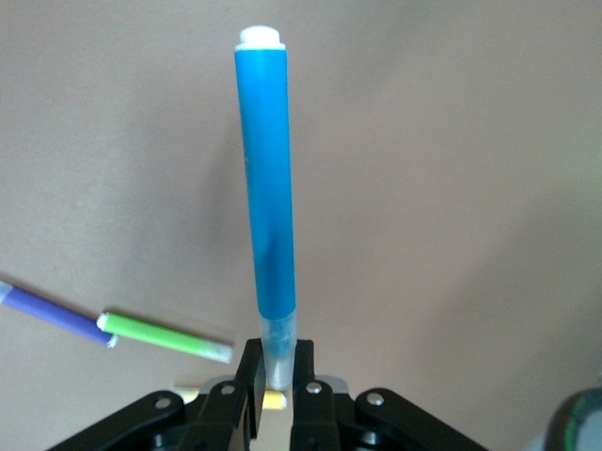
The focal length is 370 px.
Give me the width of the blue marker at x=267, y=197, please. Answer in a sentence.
Side to side, the width of the blue marker at x=267, y=197 is about 0.5 inches.
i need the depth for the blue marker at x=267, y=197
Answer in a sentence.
The blue marker at x=267, y=197 sits 4.2 inches from the camera.
